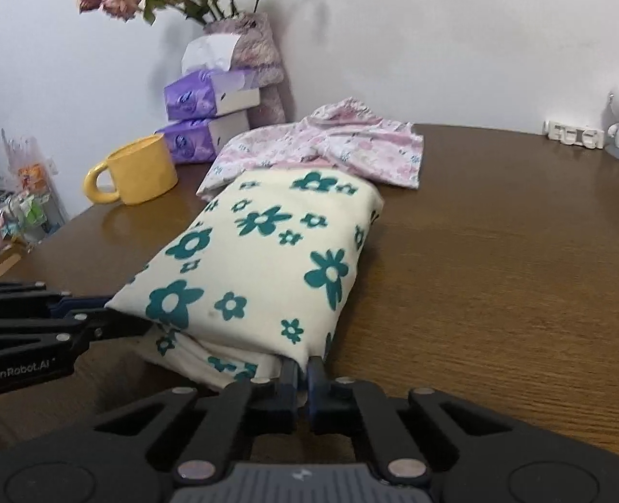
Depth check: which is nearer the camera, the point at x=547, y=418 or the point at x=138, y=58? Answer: the point at x=547, y=418
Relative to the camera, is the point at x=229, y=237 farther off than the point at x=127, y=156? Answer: no
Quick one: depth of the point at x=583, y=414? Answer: approximately 5 in
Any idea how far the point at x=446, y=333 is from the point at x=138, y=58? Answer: approximately 40 in
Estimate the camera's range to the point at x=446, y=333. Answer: approximately 8 in
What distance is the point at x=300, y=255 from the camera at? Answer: approximately 7 in
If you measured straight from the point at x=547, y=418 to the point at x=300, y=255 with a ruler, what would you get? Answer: approximately 6 in
